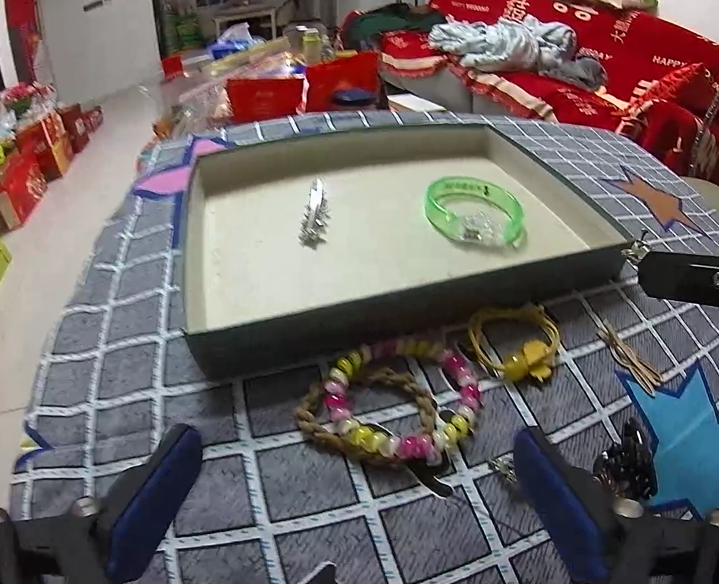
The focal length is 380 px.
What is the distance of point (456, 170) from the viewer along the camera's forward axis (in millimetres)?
337

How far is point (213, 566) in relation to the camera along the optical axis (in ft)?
0.36

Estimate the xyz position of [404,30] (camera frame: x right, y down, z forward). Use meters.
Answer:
(0.318, -1.870, 2.208)

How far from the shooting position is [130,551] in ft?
0.18

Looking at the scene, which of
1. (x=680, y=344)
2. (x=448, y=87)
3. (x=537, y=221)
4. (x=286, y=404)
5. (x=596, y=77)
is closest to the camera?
(x=286, y=404)

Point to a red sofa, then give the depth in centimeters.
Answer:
(598, 55), 125.8 centimeters

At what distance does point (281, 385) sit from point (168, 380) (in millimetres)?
62

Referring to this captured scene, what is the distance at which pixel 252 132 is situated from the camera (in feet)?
1.36

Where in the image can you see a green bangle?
(475,211)

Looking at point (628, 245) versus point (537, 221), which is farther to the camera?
point (537, 221)

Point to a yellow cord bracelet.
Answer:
(518, 351)

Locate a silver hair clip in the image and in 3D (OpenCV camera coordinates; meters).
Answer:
(315,214), at (-0.031, -0.056, 0.267)

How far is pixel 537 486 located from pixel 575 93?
4.948 feet

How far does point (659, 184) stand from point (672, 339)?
340 millimetres

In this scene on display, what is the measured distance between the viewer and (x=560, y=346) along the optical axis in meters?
0.19

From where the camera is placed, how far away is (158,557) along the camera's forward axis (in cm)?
11.0

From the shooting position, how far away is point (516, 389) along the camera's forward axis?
17.5 centimetres

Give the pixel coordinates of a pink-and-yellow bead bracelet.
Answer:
[402,391]

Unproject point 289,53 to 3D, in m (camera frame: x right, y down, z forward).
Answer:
(-0.194, -0.680, 0.903)

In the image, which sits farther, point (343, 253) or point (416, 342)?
point (343, 253)

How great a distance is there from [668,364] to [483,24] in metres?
2.09

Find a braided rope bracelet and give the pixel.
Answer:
(312,418)

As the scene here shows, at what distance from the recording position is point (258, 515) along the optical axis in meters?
0.13
